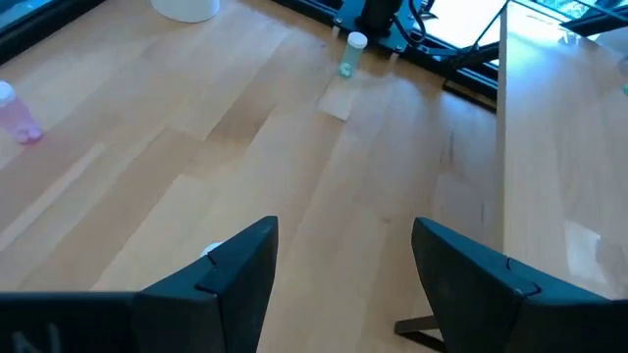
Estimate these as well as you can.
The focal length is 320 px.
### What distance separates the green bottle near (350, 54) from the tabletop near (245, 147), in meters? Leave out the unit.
0.207

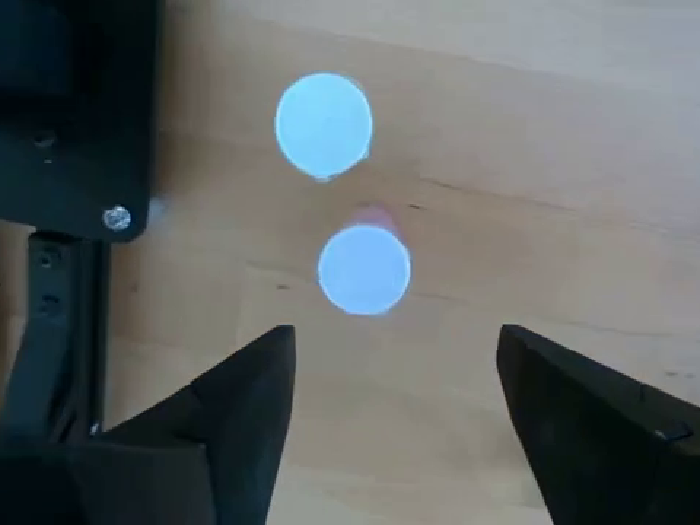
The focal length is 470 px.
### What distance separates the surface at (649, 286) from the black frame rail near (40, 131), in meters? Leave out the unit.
0.241

